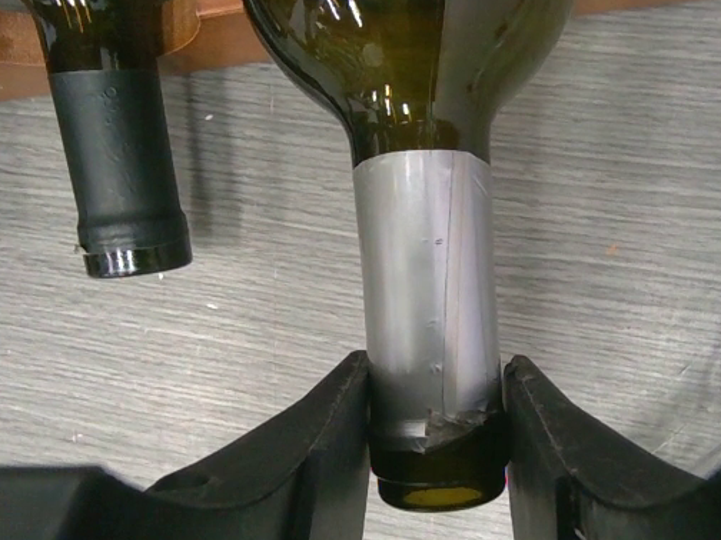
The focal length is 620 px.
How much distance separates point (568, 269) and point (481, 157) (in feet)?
0.257

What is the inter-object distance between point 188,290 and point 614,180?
0.485 ft

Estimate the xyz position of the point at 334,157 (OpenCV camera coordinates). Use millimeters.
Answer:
(-8, -37, 207)

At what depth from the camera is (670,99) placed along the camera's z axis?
0.175m

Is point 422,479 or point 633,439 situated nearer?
point 422,479

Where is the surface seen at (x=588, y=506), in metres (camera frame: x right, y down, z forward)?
(0.023, 0.024, 0.058)

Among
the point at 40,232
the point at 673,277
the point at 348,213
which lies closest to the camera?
the point at 673,277

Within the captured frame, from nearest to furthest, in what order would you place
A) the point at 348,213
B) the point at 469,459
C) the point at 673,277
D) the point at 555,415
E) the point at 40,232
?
the point at 555,415 → the point at 469,459 → the point at 673,277 → the point at 348,213 → the point at 40,232

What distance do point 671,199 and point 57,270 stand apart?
21.3 cm

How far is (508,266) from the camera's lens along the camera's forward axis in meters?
0.193

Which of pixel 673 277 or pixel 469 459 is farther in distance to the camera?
pixel 673 277

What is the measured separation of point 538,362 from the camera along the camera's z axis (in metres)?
0.193

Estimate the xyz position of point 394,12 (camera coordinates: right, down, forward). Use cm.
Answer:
(0.7, -4.7, 11.5)

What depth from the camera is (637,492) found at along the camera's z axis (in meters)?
0.065

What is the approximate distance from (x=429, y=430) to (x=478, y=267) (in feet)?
0.110

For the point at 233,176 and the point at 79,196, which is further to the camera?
the point at 233,176

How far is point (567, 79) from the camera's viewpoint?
7.23 inches

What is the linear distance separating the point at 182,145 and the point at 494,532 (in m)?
0.169

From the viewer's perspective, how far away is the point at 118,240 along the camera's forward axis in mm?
181

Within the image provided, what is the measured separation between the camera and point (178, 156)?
222 millimetres

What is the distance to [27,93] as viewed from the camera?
0.228m

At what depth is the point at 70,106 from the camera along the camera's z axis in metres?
0.177

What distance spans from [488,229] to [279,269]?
0.344 ft
